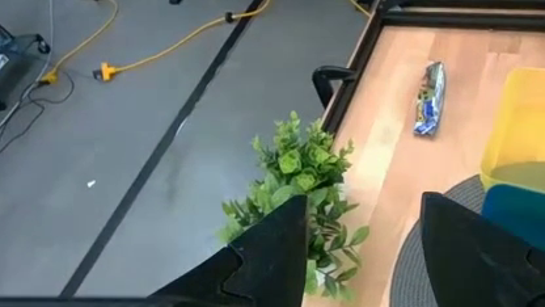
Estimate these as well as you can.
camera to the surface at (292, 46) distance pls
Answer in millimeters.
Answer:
2222 mm.
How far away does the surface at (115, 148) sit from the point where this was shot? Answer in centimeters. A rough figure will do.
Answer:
225 cm.
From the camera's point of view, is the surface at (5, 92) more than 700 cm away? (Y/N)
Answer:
N.
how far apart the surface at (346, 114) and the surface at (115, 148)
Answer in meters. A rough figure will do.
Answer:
1.80 m.
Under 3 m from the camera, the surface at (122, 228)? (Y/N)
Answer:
Y.
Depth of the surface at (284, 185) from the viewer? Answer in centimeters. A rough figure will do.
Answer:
47 cm.
